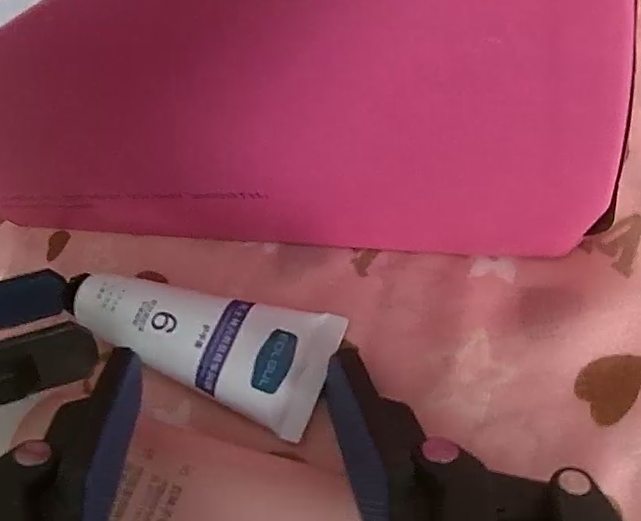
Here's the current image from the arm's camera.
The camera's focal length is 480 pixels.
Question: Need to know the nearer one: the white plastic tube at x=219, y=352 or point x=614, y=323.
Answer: point x=614, y=323

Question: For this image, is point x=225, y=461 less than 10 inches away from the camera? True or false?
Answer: true

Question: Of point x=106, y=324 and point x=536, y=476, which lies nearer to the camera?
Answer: point x=536, y=476

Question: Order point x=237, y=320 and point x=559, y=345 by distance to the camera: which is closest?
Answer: point x=559, y=345

